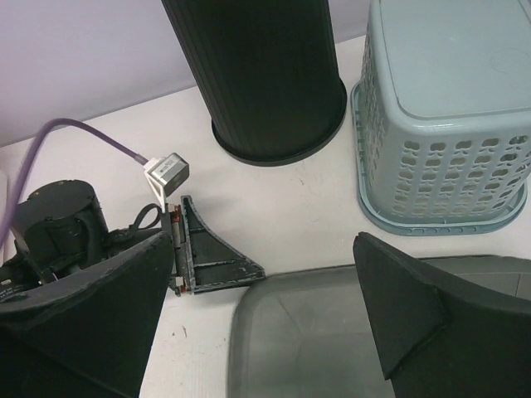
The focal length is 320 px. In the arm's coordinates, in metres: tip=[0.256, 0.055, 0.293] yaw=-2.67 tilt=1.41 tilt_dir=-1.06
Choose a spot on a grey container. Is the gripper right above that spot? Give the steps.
Grey container: pixel (332, 332)
Going straight down, the gripper lands at: (319, 328)
Offset right in the image ≈ 0.014 m
Offset up in the image ≈ -0.005 m
Image right, in the arm's axes = (cos(yaw), sin(yaw)) = (cos(-2.67), sin(-2.67)) = (-0.891, -0.454)
Image up, in the arm's axes = (-sin(yaw), cos(yaw)) = (0.454, -0.891)
Move = offset right × image right + offset up × image up = 0.014 × (-0.891, -0.454) + (-0.005) × (0.454, -0.891) = (-0.015, -0.002) m
Goal = tip + move = (0.256, 0.055) + (-0.015, -0.002) = (0.241, 0.053) m
Length of the move = √((-0.015)² + (-0.002)²) = 0.015 m
Lined up (within 0.02 m)? 0.015 < 0.02, so yes
